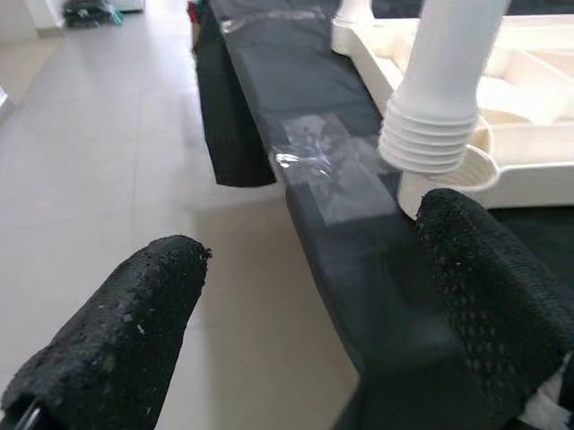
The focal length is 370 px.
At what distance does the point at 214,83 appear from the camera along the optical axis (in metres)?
0.881

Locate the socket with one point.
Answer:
(447, 175)

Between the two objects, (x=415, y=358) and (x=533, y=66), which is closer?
(x=415, y=358)

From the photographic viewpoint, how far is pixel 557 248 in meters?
0.222

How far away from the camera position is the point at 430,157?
0.206 m

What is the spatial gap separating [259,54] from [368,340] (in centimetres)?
42.8

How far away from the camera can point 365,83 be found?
413 millimetres

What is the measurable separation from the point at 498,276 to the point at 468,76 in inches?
5.89

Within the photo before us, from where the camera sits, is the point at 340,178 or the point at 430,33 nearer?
the point at 430,33

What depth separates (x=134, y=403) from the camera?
2.50 inches

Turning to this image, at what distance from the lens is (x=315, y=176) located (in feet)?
0.943

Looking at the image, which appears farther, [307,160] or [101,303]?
[307,160]

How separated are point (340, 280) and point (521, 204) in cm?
14.1

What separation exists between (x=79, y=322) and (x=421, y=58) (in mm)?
188

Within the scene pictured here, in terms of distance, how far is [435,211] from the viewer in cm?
9.5

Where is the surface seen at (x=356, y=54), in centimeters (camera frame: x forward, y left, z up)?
(44.6, -7.9, 19.6)

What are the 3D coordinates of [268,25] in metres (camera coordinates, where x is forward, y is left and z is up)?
(0.583, 0.037, 0.302)

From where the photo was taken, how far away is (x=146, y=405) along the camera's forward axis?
6.8 centimetres
